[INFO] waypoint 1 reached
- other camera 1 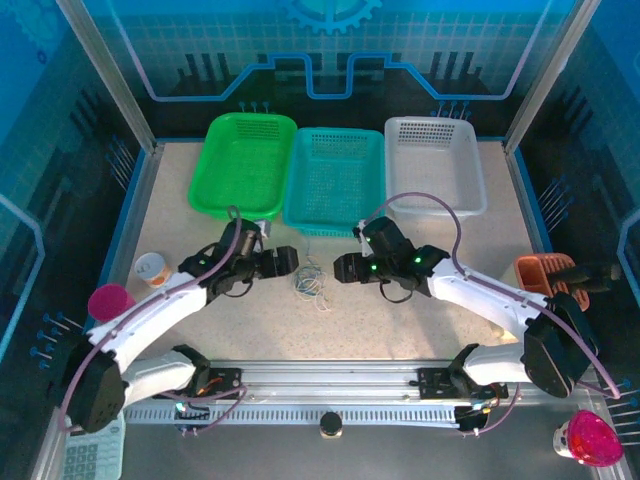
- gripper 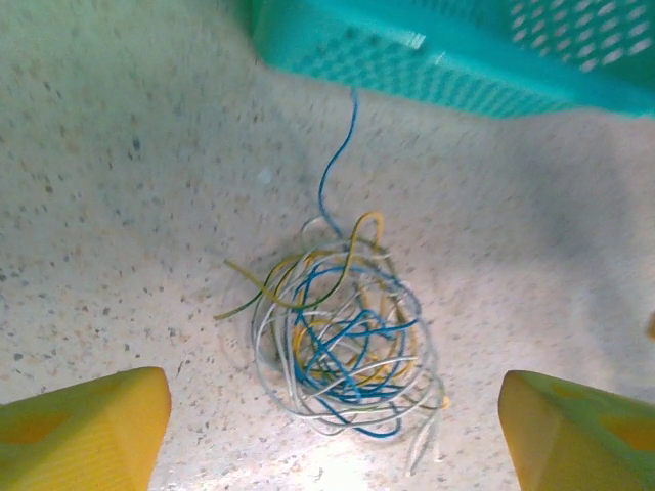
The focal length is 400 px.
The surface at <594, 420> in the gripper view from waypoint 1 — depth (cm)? The depth of the surface at <594, 420> in the gripper view from waypoint 1 is 6.7 centimetres.
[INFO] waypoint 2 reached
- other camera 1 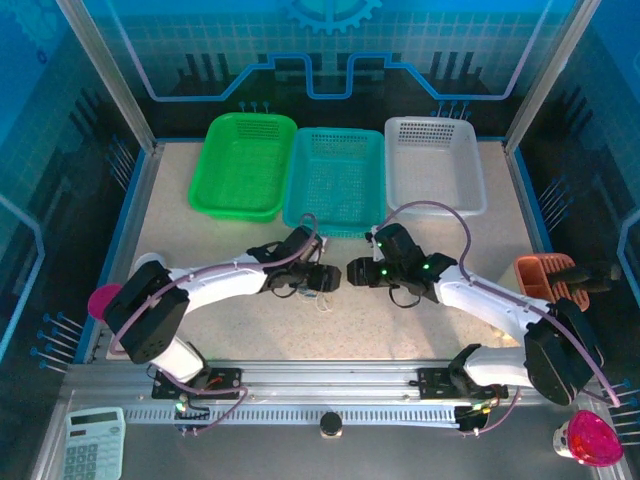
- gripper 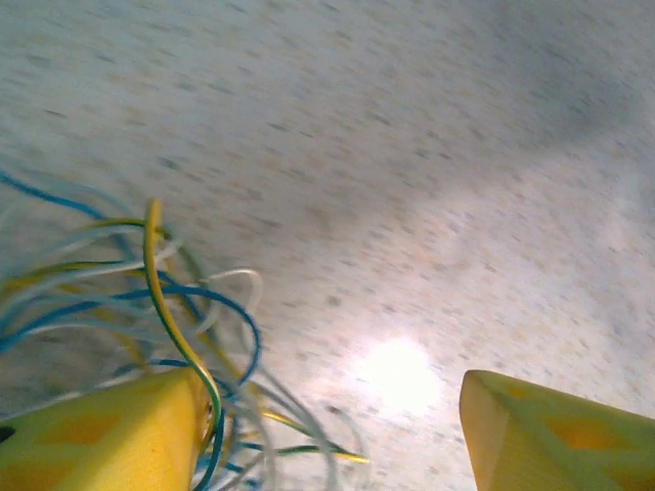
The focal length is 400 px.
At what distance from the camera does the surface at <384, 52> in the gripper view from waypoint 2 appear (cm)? Along the camera's viewing axis, the surface at <384, 52> in the gripper view from waypoint 2 is 15.8 centimetres out.
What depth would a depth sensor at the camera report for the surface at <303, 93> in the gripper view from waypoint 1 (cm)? The surface at <303, 93> in the gripper view from waypoint 1 appears at a camera distance of 22.9 centimetres.
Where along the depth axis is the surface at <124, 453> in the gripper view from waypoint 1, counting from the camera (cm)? Looking through the camera, the surface at <124, 453> in the gripper view from waypoint 1 is about 7.6 centimetres away.
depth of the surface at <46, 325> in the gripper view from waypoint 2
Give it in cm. In camera coordinates, the surface at <46, 325> in the gripper view from waypoint 2 has a depth of 11.6 centimetres.
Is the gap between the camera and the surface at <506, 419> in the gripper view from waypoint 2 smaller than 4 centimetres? No
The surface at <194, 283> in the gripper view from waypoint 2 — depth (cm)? The depth at the surface at <194, 283> in the gripper view from waypoint 2 is 13.1 centimetres.
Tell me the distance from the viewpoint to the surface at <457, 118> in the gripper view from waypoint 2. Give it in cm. The estimated depth of the surface at <457, 118> in the gripper view from waypoint 2 from the camera is 17.1 centimetres.
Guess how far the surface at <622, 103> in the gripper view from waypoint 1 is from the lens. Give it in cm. The depth at the surface at <622, 103> in the gripper view from waypoint 1 is 18.7 centimetres.
